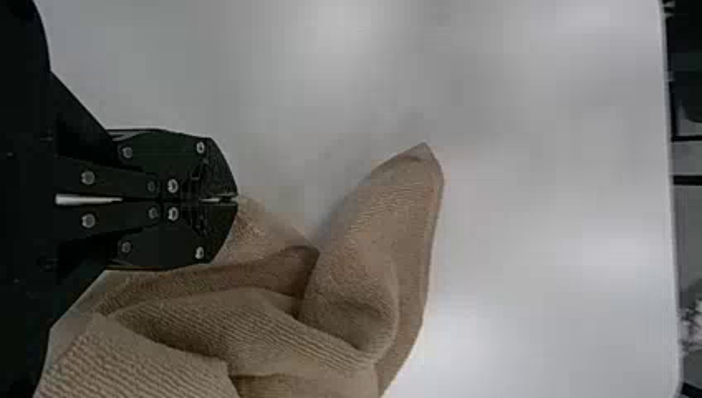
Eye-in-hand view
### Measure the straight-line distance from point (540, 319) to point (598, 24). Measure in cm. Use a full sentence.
From point (540, 319) to point (598, 24) it is 36.8 cm.

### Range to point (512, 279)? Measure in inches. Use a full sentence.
Along the camera's viewing axis, point (512, 279) is 15.1 in out.

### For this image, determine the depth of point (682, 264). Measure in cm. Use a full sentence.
Point (682, 264) appears at a camera distance of 234.2 cm.

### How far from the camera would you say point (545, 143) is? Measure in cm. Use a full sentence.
Point (545, 143) lies at roughly 40.9 cm from the camera.

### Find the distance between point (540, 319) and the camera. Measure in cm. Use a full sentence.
The distance between the lens and point (540, 319) is 40.5 cm.

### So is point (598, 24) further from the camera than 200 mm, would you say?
yes

